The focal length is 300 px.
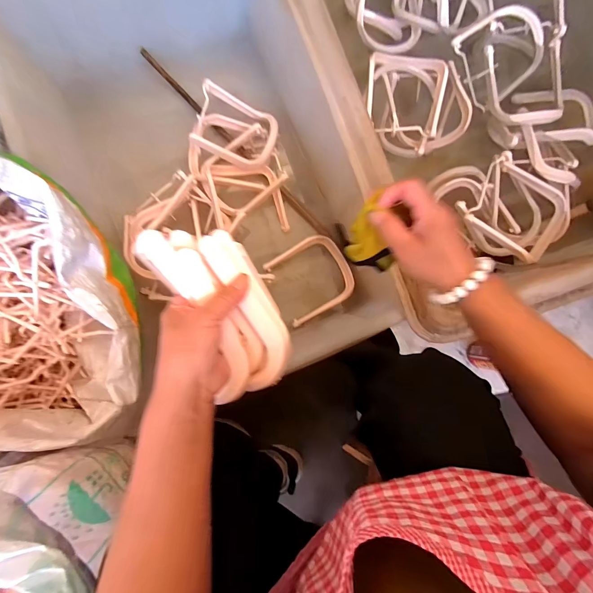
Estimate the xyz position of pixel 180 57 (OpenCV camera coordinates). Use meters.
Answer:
(-0.303, -0.626, 0.790)

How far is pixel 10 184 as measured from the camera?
0.376 m

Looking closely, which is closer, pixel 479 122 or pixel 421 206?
pixel 421 206

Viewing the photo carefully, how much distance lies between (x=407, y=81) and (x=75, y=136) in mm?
778

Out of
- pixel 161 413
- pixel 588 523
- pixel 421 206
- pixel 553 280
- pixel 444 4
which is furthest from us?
pixel 444 4

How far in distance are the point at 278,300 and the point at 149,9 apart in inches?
29.27

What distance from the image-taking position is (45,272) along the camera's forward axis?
0.454 meters

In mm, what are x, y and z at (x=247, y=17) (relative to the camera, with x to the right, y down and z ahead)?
(-125, -712, 768)

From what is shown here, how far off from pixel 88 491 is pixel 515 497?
46.3 cm

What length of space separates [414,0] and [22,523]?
1154 mm

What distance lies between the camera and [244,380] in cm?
33.2

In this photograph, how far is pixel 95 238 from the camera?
437mm

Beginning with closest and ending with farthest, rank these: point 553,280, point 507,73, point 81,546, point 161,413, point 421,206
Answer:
point 161,413
point 421,206
point 81,546
point 553,280
point 507,73

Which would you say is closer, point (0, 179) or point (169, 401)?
point (169, 401)

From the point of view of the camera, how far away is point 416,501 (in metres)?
0.216

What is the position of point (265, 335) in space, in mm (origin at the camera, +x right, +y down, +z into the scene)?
(-34, 43, 330)

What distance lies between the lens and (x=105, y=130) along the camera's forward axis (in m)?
0.757

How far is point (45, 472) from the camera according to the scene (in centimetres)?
36.9

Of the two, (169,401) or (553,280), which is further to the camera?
(553,280)

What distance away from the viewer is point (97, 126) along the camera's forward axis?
2.428 feet

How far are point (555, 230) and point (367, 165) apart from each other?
0.473 meters

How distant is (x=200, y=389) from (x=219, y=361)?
1.22 inches

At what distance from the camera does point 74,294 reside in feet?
1.296
